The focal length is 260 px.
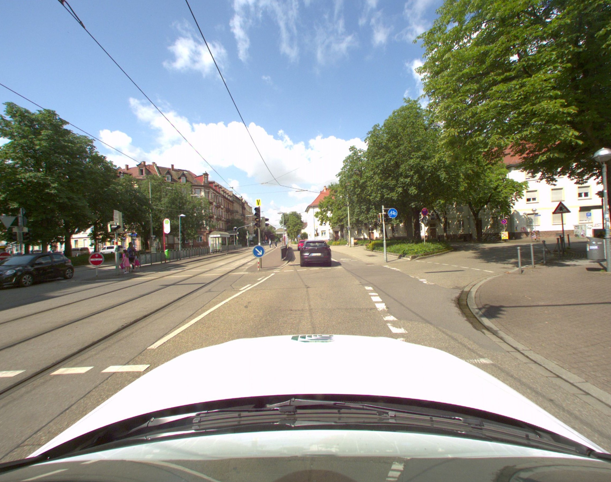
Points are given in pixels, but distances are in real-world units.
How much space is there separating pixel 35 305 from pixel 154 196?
3646cm

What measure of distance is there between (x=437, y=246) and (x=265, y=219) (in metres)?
13.7

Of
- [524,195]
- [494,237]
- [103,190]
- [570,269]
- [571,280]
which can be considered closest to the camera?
[571,280]

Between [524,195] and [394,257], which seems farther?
[524,195]

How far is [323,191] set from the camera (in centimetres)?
7296

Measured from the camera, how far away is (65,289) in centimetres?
995

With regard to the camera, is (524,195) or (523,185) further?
(523,185)

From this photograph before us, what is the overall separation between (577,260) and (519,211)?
96.6ft

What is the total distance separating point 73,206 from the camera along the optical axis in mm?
22695

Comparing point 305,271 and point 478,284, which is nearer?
point 478,284

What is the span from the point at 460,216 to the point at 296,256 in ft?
117

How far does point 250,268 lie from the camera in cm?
1382

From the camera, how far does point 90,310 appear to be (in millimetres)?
6356

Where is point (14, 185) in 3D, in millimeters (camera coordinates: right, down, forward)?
(-22791, -4282, 20459)

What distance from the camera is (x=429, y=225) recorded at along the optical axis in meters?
51.4

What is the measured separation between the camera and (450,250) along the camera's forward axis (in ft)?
69.8

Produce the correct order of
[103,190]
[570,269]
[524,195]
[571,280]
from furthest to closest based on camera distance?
[524,195]
[103,190]
[570,269]
[571,280]

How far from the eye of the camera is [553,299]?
5.46 meters

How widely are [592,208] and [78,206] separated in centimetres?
3853

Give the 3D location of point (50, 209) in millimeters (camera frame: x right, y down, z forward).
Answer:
(-20089, -2455, 20581)

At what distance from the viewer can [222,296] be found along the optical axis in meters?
7.28

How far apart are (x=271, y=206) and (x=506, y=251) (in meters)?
16.3

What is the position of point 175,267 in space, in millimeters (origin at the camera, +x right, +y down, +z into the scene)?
(-8845, 1773, 17749)
